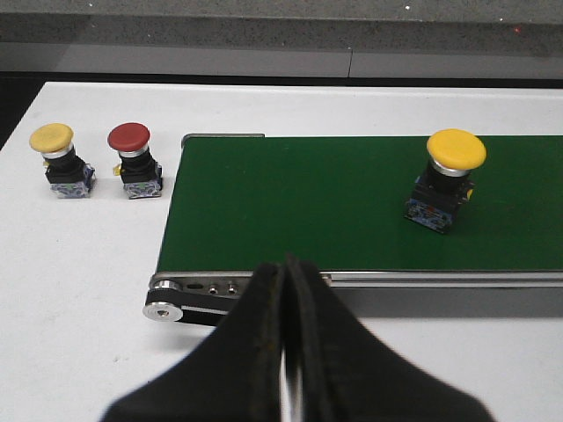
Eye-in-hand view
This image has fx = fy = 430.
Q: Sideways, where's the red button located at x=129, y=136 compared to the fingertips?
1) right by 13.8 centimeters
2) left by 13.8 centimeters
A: 2)
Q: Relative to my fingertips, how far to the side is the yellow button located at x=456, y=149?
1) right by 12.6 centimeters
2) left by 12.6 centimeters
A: 1)
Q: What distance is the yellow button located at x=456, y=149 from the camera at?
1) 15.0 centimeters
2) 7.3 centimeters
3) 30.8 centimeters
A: 3)
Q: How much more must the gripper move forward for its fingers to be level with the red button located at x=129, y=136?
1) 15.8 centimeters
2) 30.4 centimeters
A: 2)
